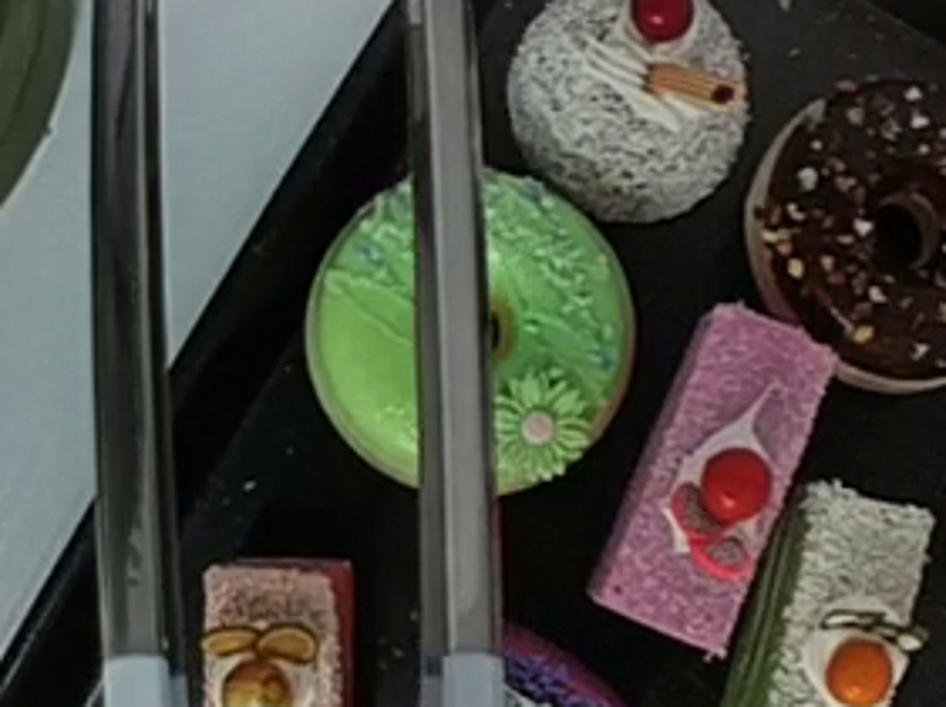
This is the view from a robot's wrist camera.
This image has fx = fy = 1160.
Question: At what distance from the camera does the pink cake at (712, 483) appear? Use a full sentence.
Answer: The range from the camera to the pink cake at (712, 483) is 20.6 cm.

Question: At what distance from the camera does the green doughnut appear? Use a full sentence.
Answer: The range from the camera to the green doughnut is 22.5 cm.

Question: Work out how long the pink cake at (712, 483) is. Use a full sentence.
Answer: The physical length of the pink cake at (712, 483) comes to roughly 6.4 cm.

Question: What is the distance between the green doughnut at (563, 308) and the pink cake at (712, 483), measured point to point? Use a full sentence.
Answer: Measured point to point, the green doughnut at (563, 308) and the pink cake at (712, 483) are 4.5 cm apart.

